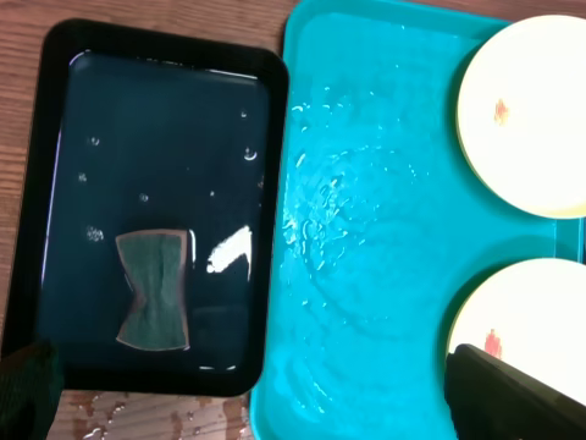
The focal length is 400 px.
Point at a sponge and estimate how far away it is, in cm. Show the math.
Location: (153, 291)
Opposite edges: (152, 230), (152, 351)
Apparent size = 351 − 230 = 121 px
Real size ≈ 9.1 cm
Distance from the camera = focal length × real size / apparent size = 400 × 9.1 / 121 = 30.1 cm
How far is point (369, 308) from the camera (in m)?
0.35
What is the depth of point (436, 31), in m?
0.37
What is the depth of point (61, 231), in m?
0.32
